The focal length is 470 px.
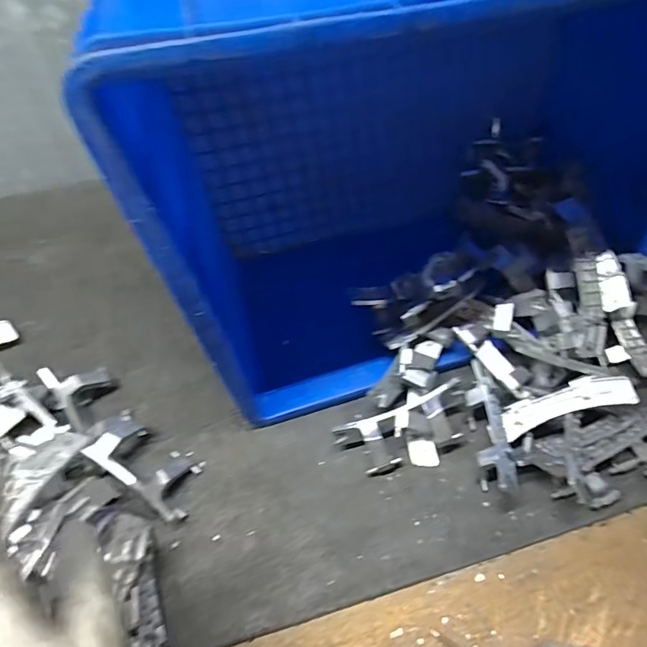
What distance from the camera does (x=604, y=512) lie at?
0.44 m

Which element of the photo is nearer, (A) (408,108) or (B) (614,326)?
(B) (614,326)

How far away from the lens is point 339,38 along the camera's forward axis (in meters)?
0.28

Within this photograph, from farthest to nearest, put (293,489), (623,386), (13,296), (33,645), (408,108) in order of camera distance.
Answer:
1. (13,296)
2. (408,108)
3. (293,489)
4. (623,386)
5. (33,645)

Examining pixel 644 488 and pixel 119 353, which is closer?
pixel 644 488

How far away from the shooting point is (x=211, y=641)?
440mm

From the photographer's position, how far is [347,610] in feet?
1.45

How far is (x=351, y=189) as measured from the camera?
2.316 feet

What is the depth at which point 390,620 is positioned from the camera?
1.401ft

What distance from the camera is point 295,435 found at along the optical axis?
0.56m

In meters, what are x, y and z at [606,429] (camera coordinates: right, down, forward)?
(0.306, 0.114, 0.468)

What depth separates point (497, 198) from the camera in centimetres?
63.4

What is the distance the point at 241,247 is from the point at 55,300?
0.891ft

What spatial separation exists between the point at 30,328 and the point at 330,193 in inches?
17.88

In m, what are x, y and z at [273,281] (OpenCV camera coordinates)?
(-0.073, -0.066, 0.760)

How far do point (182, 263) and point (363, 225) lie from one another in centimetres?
41.4

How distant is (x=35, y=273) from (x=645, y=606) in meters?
0.86

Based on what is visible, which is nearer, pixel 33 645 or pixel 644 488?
pixel 33 645

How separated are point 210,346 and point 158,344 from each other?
263mm

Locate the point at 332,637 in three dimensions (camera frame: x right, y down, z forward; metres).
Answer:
(0.010, 0.285, 0.428)

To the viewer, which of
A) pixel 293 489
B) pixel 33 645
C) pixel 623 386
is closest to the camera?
pixel 33 645

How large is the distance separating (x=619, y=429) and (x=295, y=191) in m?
0.52

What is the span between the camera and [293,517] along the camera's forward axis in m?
0.51
